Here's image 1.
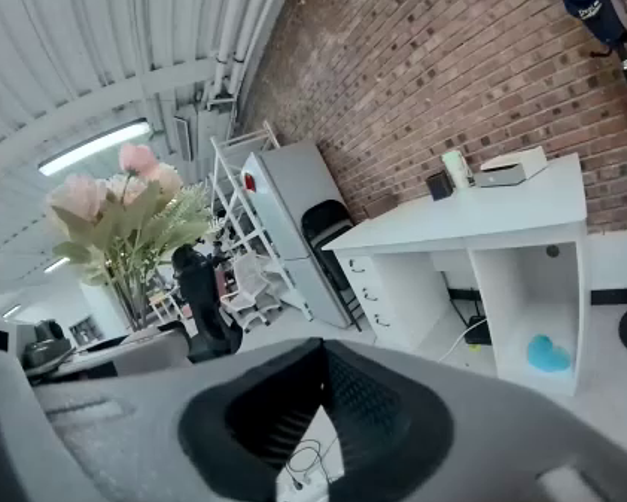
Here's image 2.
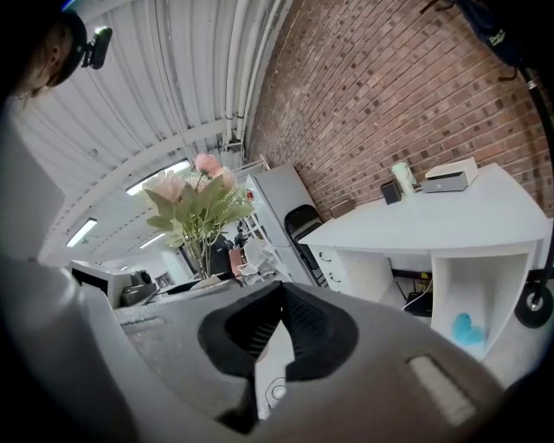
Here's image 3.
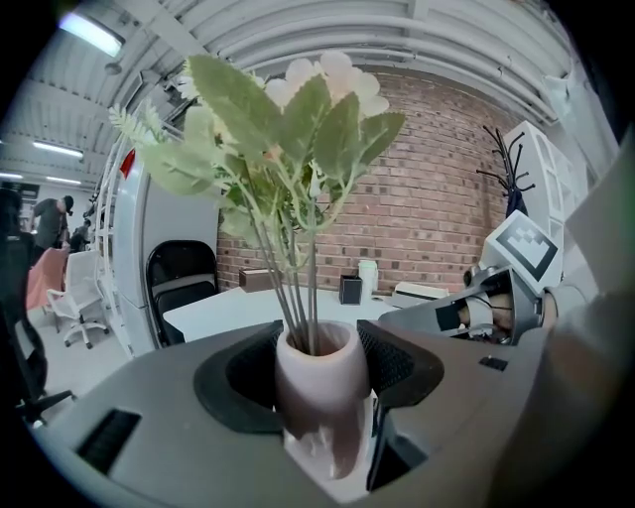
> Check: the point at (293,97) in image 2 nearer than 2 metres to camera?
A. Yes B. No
A
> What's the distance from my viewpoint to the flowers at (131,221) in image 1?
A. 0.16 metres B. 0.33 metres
A
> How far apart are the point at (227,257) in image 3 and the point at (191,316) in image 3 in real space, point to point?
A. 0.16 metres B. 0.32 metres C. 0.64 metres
C
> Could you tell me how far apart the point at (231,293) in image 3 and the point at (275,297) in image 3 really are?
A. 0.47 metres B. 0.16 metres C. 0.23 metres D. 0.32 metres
C
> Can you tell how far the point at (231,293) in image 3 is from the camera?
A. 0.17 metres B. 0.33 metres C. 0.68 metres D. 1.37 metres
C
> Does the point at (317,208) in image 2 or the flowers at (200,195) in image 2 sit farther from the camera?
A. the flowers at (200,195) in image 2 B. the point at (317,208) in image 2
B
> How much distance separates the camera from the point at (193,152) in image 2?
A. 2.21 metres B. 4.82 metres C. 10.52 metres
A
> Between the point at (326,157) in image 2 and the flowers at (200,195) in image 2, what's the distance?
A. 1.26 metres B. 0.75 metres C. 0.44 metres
A
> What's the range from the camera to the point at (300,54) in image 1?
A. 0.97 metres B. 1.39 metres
B
